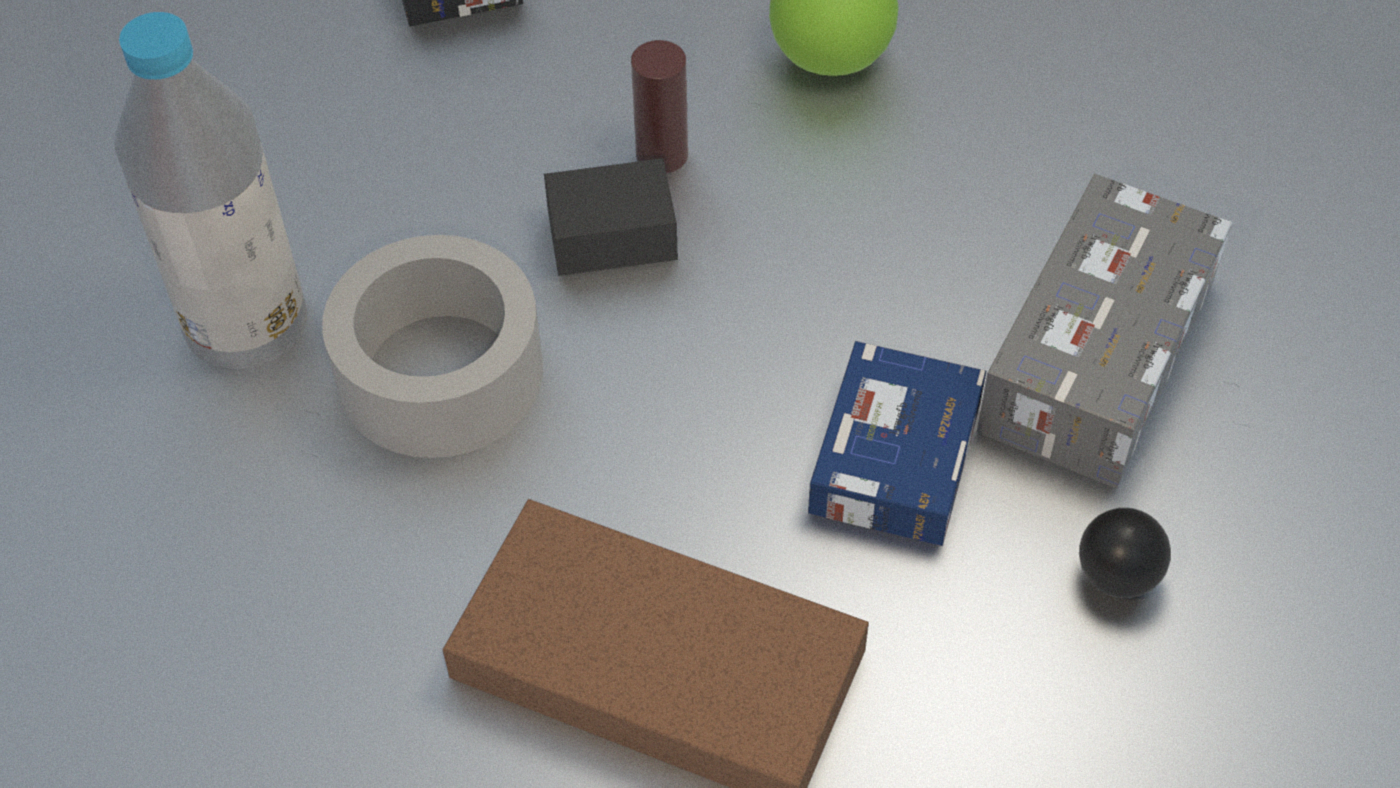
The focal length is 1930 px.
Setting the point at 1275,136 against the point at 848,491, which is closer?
the point at 848,491

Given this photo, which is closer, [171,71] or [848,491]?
[171,71]

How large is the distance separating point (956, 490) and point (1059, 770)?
5.82 inches

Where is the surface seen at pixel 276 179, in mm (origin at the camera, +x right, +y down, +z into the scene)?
(-239, -121, 1091)

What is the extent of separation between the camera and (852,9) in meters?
1.082

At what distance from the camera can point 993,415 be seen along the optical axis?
37.99 inches

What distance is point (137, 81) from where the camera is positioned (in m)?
0.879

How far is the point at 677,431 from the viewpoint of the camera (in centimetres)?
98.6

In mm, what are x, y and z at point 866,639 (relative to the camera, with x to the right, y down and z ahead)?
(77, 114, 899)

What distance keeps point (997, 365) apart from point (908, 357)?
52 millimetres

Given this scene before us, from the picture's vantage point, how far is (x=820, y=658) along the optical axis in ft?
2.873

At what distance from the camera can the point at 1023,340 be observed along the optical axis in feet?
3.123

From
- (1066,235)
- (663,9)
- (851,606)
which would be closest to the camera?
(851,606)

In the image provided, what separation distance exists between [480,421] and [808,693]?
0.222 m

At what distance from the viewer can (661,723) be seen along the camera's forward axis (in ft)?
2.813

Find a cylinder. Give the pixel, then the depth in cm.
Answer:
(660, 103), 104.5 cm

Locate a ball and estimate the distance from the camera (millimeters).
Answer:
(1124, 552), 895 millimeters

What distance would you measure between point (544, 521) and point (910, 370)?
0.201 metres

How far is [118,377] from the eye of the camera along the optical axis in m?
1.010
